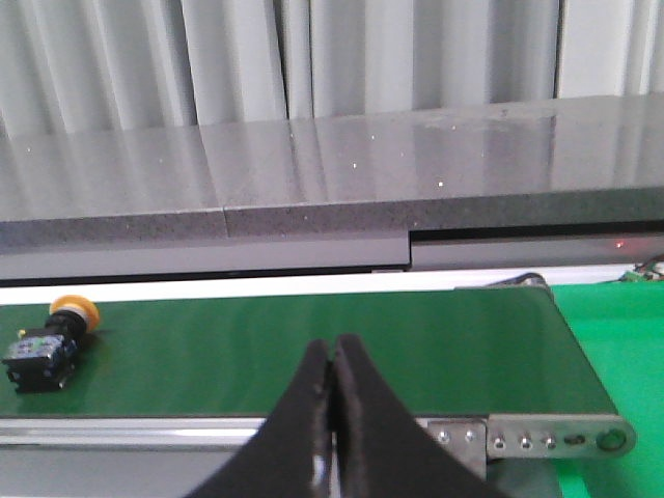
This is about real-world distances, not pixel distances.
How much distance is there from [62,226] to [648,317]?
667 millimetres

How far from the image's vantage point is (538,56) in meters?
1.128

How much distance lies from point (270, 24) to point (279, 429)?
3.950 feet

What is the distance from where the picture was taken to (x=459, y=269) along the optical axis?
635 millimetres

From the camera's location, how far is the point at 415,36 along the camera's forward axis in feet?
3.726

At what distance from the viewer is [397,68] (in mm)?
1174

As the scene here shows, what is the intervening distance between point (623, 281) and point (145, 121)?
113.2 cm

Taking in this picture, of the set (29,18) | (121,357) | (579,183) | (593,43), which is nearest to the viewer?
(121,357)

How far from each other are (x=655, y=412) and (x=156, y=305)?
16.23 inches

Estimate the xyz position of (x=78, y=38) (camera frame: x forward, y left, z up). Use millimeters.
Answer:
(1242, 603, 477)

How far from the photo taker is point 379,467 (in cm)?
6.6

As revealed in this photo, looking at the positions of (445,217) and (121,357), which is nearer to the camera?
(121,357)

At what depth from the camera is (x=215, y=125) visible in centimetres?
124.2

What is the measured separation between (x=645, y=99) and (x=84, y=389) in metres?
1.136

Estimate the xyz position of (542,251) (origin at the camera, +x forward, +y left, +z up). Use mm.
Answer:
(615, -255, -17)

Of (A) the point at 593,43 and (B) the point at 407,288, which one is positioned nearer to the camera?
(B) the point at 407,288

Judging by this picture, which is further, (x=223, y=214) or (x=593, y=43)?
(x=593, y=43)

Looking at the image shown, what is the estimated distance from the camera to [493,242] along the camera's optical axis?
61.7cm

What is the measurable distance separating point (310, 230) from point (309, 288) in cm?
7.1

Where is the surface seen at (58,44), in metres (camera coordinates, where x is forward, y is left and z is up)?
(1.227, 0.643, 0.459)

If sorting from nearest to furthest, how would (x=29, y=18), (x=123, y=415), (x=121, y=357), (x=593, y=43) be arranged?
(x=123, y=415) → (x=121, y=357) → (x=593, y=43) → (x=29, y=18)

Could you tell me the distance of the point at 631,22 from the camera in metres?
1.047

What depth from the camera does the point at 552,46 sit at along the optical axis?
1.116m
